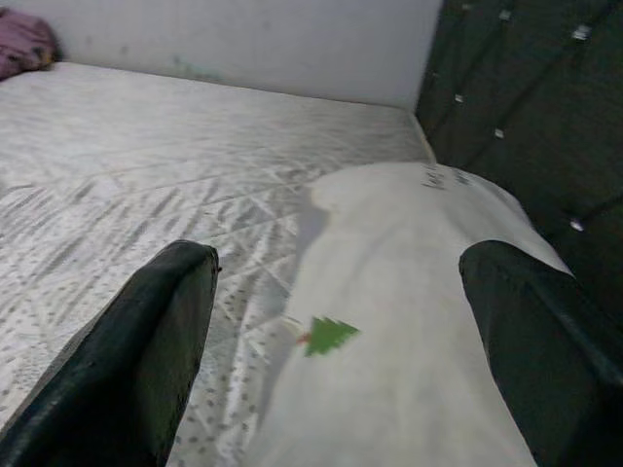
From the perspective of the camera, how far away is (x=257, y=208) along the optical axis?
73.6cm

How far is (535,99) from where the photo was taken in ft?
1.92

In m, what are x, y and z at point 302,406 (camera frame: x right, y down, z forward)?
(-0.007, 0.132, 0.295)

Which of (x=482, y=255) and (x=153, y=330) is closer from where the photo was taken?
(x=153, y=330)

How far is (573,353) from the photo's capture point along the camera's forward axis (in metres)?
0.06

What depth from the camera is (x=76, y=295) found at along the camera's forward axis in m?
0.51

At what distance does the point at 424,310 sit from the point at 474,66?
700 mm

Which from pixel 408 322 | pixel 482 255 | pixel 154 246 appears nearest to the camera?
pixel 482 255

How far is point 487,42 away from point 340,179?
0.47 meters

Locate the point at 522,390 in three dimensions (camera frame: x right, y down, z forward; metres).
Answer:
(0.041, 0.032, 0.078)

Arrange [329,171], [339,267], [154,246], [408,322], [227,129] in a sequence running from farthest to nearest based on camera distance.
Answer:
[227,129], [329,171], [154,246], [339,267], [408,322]

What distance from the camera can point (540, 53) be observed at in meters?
0.59

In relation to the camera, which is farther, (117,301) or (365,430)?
(365,430)

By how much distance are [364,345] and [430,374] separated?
2.18 inches

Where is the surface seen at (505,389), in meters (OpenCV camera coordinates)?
(0.041, 0.034, 0.084)

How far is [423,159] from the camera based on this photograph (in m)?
1.01

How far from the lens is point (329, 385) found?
0.30m

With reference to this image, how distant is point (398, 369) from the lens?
297 mm

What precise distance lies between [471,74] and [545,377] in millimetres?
911

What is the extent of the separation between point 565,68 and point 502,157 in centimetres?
16.5

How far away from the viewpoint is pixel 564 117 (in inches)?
20.22

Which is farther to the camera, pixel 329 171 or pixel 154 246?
pixel 329 171

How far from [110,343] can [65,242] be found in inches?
25.06
